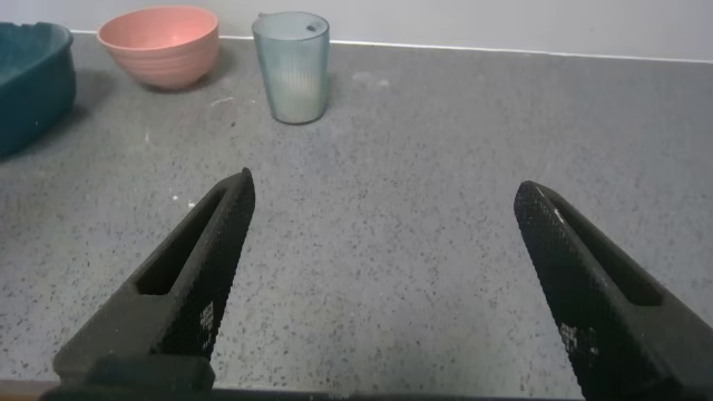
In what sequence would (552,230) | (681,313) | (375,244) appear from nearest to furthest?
1. (681,313)
2. (552,230)
3. (375,244)

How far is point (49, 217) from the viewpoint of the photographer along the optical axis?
336 millimetres

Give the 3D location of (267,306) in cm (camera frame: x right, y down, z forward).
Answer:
(-6.7, 7.9, 28.0)

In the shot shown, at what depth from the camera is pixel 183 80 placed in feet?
1.565

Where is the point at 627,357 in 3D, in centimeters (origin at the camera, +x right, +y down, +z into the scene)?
(5.1, 2.8, 6.6)

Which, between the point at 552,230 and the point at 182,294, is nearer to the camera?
the point at 182,294

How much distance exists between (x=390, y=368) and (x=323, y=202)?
0.554 feet

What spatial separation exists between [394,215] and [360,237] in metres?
0.044

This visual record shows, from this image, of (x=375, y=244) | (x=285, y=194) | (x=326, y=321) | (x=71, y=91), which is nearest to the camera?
(x=326, y=321)

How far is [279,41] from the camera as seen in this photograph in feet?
1.218

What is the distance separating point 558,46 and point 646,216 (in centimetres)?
38.8

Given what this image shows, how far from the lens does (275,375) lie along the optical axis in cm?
24.5

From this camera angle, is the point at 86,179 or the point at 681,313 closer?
the point at 681,313

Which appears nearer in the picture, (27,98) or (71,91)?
(27,98)

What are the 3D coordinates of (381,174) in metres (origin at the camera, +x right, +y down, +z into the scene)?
(0.030, -0.033, 0.393)

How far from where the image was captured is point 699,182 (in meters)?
0.399

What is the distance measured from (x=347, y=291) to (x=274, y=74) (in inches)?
10.02

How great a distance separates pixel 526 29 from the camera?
60.0 centimetres

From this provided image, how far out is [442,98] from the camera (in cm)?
50.8

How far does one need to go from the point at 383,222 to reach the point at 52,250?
0.293 metres

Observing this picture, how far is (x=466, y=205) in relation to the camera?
1.193ft

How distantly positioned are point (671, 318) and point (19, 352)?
35.6 centimetres

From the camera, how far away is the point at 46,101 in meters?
0.400
